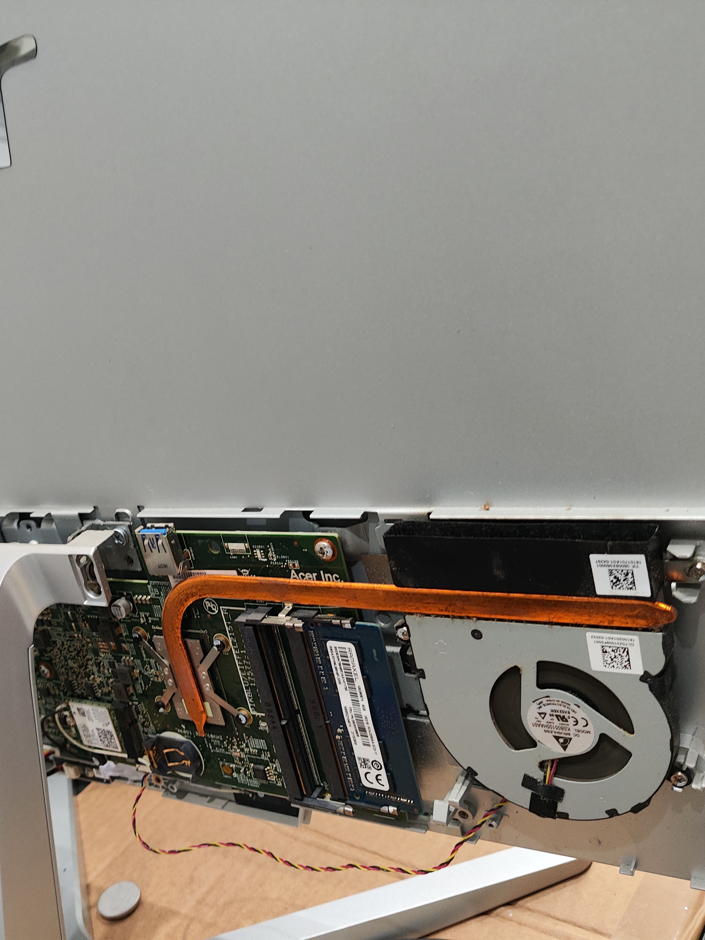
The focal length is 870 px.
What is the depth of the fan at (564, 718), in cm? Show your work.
Endpoints: (429, 718), (674, 718)
True size ≈ 6.8 cm
Size in pixels = 674 - 429 = 245 px
Distance = focal length · true size / size in pixels = 870 · 6.8 / 245 = 24.1 cm
